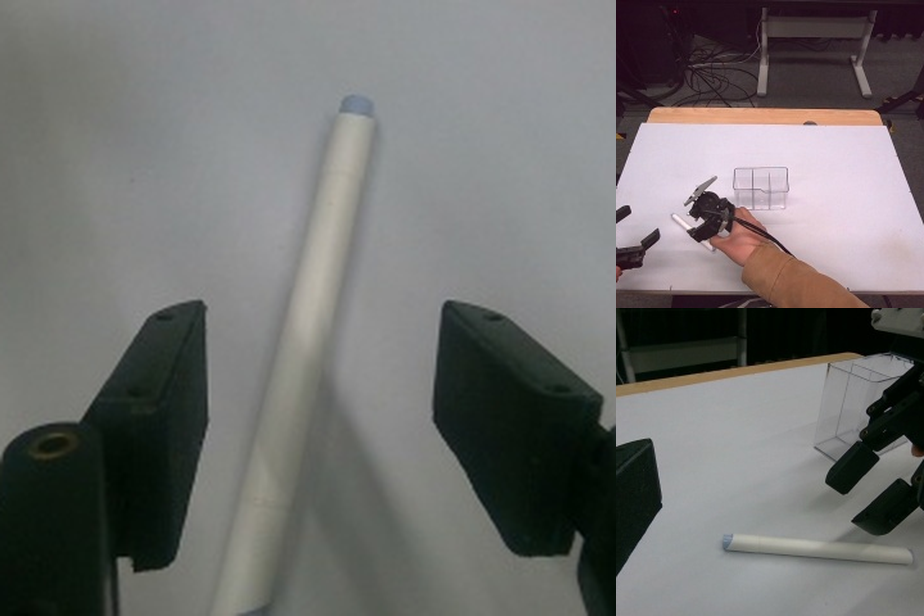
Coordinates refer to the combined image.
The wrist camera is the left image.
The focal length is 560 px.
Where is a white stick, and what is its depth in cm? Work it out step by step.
Pixel: (304, 345)
Edge pixels: (278, 353), (325, 365)
Apparent size = √((325 − 278)² + (365 − 353)²) = 49 px
Physical size ≈ 1.3 cm
Depth = focal length × physical size ÷ apparent size = 560 × 1.3 ÷ 49 = 14.9 cm
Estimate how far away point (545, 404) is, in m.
0.07
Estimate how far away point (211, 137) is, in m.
0.18
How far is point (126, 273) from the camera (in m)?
0.17
